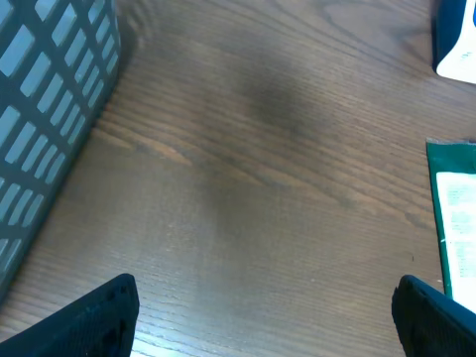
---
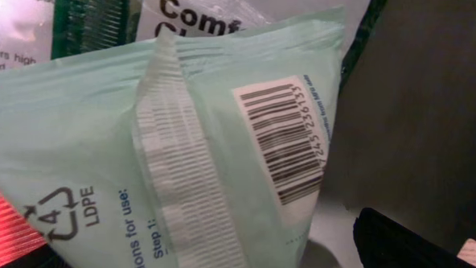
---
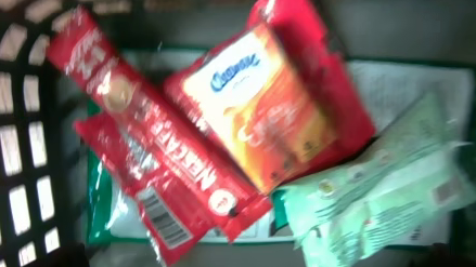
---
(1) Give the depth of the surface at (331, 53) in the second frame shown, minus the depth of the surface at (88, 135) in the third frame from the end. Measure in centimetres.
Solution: -25 cm.
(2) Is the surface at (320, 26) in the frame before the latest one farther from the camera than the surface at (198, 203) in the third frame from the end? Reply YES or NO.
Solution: NO.
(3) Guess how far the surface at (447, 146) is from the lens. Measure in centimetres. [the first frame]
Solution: 37 cm.
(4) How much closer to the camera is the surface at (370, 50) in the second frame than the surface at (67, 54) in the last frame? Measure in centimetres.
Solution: 11 cm.
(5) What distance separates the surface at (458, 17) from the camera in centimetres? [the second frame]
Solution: 9 cm.
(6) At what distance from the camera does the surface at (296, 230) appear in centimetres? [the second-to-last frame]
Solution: 7 cm.
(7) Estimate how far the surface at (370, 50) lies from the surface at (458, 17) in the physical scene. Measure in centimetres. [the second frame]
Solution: 3 cm.
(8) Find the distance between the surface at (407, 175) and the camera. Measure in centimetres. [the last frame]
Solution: 21 cm.
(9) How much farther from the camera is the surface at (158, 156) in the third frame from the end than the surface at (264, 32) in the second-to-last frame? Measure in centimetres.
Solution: 26 cm.
